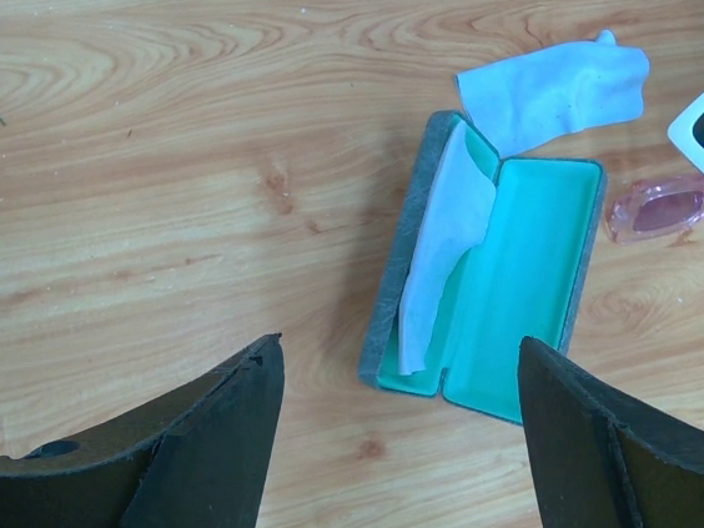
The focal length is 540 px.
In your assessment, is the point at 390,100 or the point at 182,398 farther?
the point at 390,100

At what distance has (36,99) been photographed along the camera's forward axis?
33.3 centimetres

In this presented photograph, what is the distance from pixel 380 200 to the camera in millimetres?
346

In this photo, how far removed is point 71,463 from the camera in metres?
0.07

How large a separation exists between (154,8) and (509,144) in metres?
0.24

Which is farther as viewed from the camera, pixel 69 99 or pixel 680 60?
pixel 680 60

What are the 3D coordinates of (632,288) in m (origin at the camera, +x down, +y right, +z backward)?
(0.017, 0.194, -0.357)

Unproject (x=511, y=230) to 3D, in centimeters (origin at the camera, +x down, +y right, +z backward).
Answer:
(-2.1, 9.9, -33.0)

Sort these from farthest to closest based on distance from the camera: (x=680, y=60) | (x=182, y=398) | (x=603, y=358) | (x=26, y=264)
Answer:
(x=680, y=60) > (x=603, y=358) > (x=26, y=264) > (x=182, y=398)

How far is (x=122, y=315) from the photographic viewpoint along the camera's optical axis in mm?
325

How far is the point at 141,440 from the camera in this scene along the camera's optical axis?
0.264 feet

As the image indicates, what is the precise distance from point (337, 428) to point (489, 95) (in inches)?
9.35

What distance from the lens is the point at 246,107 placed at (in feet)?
1.13

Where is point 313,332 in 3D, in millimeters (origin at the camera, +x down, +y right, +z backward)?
(42, -23, -334)

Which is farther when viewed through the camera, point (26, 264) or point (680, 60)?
point (680, 60)

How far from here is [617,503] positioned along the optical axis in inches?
3.02

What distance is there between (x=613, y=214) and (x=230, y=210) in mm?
253

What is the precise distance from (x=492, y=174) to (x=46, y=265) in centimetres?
27.1

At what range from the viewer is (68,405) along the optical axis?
0.32m

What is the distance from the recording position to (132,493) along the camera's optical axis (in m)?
0.07

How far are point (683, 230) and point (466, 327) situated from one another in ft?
0.59

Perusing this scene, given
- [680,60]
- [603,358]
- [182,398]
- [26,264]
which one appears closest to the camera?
[182,398]

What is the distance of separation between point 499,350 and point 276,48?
0.23 m
